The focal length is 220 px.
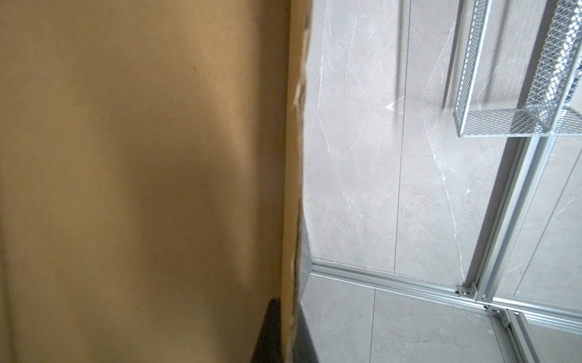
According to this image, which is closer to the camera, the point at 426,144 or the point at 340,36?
the point at 340,36

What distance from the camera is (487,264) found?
479 millimetres

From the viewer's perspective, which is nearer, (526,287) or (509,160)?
(509,160)

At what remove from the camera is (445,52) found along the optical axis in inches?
14.22

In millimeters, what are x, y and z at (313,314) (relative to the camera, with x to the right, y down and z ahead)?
(59, 340, 600)

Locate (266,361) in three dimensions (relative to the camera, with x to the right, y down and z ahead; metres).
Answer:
(-0.007, 0.047, 0.061)

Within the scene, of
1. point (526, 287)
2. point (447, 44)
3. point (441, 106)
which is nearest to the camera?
point (447, 44)

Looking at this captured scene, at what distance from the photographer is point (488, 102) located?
0.371 m

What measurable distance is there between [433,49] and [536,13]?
0.114 metres

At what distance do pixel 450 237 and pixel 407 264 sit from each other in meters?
0.129

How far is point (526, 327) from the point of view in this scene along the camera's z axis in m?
0.481

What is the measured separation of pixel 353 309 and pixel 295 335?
61.2 centimetres

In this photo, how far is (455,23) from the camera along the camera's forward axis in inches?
13.43

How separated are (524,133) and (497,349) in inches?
18.43

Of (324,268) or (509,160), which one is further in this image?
(324,268)

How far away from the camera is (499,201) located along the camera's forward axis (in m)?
0.438

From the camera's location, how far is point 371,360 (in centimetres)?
49.6

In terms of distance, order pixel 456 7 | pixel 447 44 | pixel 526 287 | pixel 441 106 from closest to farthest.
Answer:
pixel 456 7
pixel 447 44
pixel 441 106
pixel 526 287

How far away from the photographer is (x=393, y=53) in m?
0.384

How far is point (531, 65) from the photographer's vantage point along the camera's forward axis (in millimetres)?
333

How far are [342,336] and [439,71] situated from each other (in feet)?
1.865

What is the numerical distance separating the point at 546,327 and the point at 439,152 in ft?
1.479

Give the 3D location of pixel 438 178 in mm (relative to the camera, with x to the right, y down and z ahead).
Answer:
(299, -4, 457)
